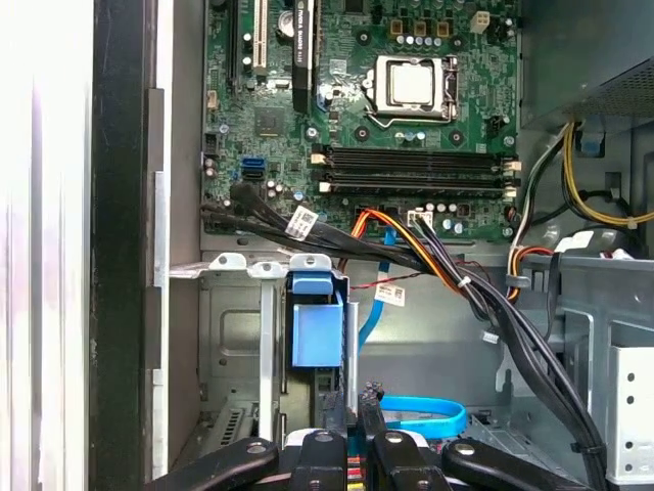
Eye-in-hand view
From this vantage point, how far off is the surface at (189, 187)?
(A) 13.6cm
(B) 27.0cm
(B) 27.0cm
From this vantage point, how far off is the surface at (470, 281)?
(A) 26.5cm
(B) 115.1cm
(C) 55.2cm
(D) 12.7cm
(A) 26.5cm
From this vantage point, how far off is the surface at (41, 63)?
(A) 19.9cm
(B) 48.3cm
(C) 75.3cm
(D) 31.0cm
(D) 31.0cm
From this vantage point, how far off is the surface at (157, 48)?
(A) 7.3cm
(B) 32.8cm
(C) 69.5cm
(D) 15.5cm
(D) 15.5cm
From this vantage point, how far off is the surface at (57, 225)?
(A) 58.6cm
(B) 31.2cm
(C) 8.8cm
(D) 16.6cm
(B) 31.2cm
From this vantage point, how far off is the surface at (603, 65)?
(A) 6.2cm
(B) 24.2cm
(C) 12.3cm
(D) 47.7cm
(B) 24.2cm
